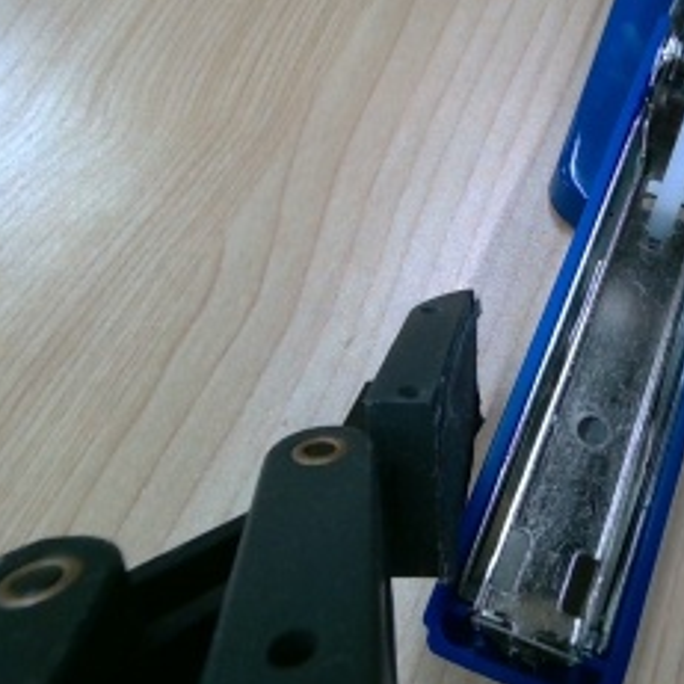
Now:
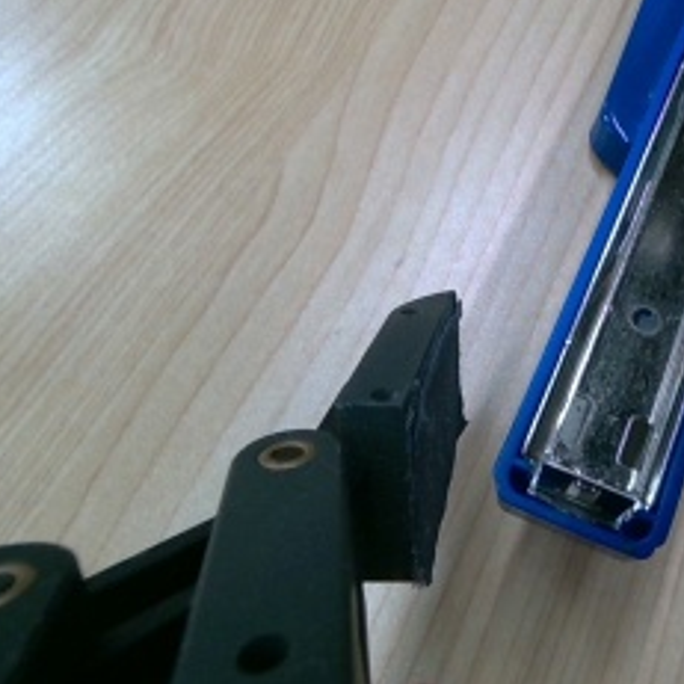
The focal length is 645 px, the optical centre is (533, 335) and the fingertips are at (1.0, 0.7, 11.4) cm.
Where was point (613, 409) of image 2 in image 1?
[554, 544]
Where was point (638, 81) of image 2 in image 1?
[597, 126]
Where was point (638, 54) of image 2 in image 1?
[596, 97]
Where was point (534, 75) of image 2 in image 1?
[489, 123]
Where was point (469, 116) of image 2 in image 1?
[422, 173]
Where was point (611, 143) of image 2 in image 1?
[569, 198]
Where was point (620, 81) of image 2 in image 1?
[578, 127]
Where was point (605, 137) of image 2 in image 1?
[563, 192]
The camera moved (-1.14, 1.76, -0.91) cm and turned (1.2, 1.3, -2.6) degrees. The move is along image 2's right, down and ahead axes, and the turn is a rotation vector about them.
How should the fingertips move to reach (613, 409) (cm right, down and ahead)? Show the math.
In image 1: (554, 544)
Lens distortion: small
With the camera's turn undone = (554, 544) rotated by (-1.2, -1.3, 2.6) degrees = (530, 559)
Parallax in y = 559 - 409 = 150 px
Pixels from centre = 559 - 335 = 224 px
Depth = (focal length * move down - pixels from centre * move ahead) / parallax = (645 * 1.76 - 224 * (-0.91)) / 150 = (1135.2 - (-203.84)) / 150 = 1339.04 / 150 = 8.9 cm
Right of the camera = (x - centre x) * depth / focal length = (613 - 533) * 8.9 / 645 = 1.1 cm
Down from the camera = (y - centre y) * depth / focal length = (409 - 335) * 8.9 / 645 = 1.0 cm
From the fingertips = (right, down, depth) - fingertips = (1.1, 1.0, 8.9) - (1.0, 0.7, 11.4) = (0.1, 0.3, -2.5) cm
Between the fingers? yes
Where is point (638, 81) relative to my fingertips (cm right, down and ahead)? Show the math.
In image 1: (597, 126)
Lens distortion: small
With the camera's turn undone = (597, 126) rotated by (-1.2, -1.3, 2.6) degrees = (591, 144)
Parallax in y = 144 - 81 = 63 px
Pixels from centre = 144 - 335 = -191 px
Depth = (focal length * move down - pixels from centre * move ahead) / parallax = (645 * 1.76 - (-191) * (-0.91)) / 63 = (1135.2 - 173.81) / 63 = 961.39 / 63 = 15.3 cm
Right of the camera = (x - centre x) * depth / focal length = (638 - 533) * 15.3 / 645 = 2.5 cm
Down from the camera = (y - centre y) * depth / focal length = (81 - 335) * 15.3 / 645 = -6.0 cm
From the fingertips = (right, down, depth) - fingertips = (2.5, -6.0, 15.3) - (1.0, 0.7, 11.4) = (1.5, -6.7, 3.9) cm
Between the fingers? no
